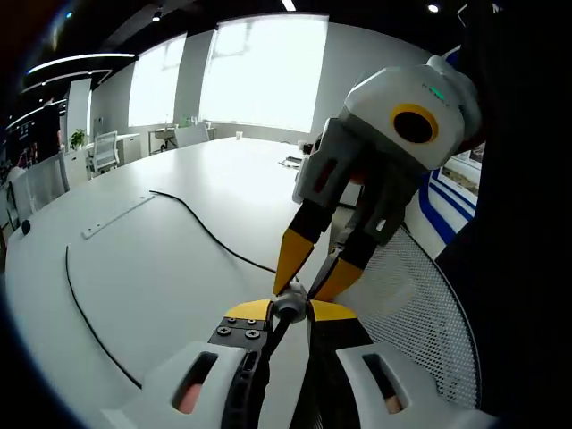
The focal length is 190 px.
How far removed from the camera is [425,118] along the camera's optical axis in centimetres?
6.8

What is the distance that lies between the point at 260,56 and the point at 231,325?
304.8 cm

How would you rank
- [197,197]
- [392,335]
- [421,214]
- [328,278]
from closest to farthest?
[328,278] < [392,335] < [197,197] < [421,214]

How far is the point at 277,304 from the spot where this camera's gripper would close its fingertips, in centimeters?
1.1

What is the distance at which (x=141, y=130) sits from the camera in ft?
9.503

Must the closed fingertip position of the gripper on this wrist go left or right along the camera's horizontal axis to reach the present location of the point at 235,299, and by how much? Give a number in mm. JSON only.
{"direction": "left", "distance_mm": 88}

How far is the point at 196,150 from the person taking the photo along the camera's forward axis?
1176mm

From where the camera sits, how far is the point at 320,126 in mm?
2201

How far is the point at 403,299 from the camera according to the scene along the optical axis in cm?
18.4

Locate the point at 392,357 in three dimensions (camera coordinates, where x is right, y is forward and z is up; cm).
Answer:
(3.6, 4.5, -5.0)

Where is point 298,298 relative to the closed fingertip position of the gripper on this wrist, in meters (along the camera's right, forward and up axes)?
(0.003, 0.004, 0.004)

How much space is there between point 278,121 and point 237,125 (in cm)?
62.1

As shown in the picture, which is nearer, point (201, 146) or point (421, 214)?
point (201, 146)

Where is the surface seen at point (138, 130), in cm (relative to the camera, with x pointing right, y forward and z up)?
(-335.8, 292.0, 191.8)

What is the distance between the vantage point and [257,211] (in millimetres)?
536

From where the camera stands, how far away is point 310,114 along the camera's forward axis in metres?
2.232

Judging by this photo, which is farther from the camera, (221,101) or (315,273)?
(221,101)

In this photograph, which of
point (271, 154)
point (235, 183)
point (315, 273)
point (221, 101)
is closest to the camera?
point (315, 273)

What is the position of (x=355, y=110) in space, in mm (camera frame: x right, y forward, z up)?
(39, 95, 63)

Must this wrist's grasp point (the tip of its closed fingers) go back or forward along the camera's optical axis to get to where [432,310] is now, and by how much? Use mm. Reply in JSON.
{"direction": "forward", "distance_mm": 22}

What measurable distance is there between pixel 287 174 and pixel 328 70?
1959mm

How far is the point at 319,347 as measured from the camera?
6.1 cm

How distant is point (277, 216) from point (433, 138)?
18.32 inches

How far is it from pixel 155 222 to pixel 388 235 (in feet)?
1.650

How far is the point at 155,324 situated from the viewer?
0.632 ft

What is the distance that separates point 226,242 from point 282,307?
310mm
